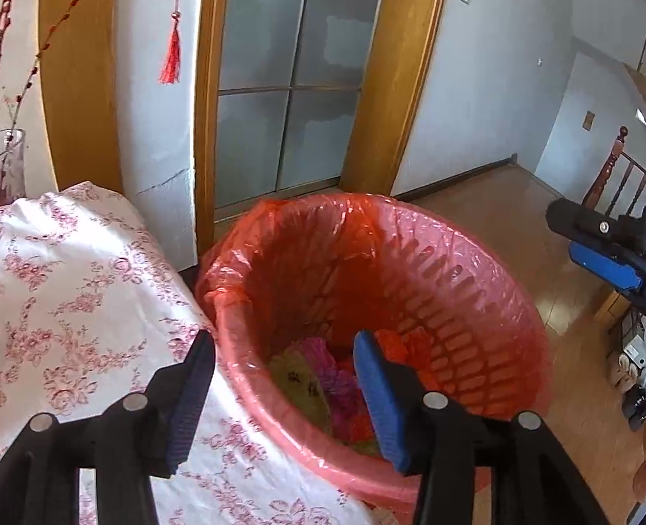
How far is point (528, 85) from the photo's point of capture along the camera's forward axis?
7.698 feet

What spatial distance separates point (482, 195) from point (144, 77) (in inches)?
94.52

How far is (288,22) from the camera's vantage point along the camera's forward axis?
1013 mm

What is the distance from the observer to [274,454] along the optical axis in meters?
0.157

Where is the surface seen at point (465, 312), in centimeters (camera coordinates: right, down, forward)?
(16.1, 5.6, 34.8)

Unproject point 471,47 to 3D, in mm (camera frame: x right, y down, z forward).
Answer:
(846, -1144, 1408)

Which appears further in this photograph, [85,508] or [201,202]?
[201,202]

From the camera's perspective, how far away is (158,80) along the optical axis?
60.6 centimetres

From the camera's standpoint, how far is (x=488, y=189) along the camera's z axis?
8.152 ft

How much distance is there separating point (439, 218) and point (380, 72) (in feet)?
4.299

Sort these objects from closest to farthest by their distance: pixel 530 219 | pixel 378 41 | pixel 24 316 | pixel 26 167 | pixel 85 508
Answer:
pixel 85 508
pixel 24 316
pixel 26 167
pixel 378 41
pixel 530 219

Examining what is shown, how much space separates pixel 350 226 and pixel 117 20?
0.637 meters

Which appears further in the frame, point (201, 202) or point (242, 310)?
point (201, 202)

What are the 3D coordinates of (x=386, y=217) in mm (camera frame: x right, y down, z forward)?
(68, -47, 350)

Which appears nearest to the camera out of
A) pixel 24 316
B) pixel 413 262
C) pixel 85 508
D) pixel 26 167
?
pixel 85 508

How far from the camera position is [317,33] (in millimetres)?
1125

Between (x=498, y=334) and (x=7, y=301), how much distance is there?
0.438m

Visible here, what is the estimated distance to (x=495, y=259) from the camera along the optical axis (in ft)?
1.037

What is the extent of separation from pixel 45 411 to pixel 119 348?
66 millimetres

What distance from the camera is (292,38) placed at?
1.074 m

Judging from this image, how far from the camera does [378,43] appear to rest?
1289 mm

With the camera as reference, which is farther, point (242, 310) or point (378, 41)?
point (378, 41)

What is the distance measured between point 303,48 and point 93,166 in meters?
0.946
